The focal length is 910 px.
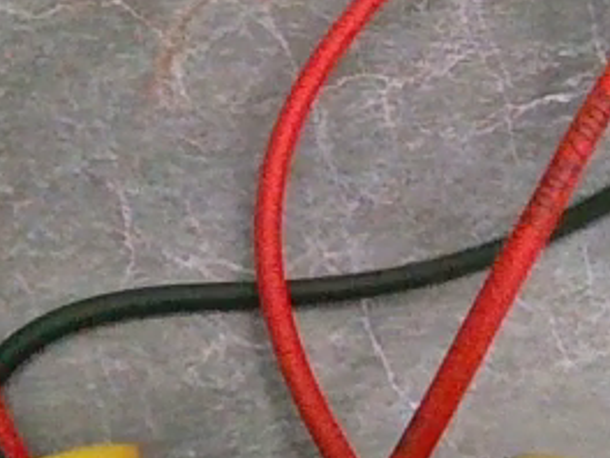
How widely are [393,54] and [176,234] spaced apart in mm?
38

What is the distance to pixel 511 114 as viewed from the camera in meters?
0.12

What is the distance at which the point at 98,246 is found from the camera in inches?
4.22

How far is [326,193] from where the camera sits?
11.4cm

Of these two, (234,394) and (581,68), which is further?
(581,68)

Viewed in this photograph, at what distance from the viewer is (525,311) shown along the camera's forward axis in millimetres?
116

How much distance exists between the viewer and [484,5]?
12.6cm

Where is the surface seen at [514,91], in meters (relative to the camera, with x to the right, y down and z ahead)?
(0.028, -0.019, 0.123)

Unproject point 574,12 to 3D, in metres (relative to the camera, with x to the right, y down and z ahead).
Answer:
(0.038, -0.031, 0.128)

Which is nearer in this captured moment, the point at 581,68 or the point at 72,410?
the point at 72,410

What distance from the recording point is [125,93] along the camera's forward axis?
0.369ft

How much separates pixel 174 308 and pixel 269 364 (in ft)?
0.04

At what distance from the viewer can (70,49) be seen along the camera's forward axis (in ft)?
0.37

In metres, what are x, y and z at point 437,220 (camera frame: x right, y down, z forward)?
(0.017, -0.001, 0.116)

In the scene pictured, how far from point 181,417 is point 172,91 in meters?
0.04

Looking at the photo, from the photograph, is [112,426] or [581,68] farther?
[581,68]

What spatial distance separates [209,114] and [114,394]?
0.04 metres

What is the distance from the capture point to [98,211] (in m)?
0.11

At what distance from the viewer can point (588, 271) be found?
0.12 metres

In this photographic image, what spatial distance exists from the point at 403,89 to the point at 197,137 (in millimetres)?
28
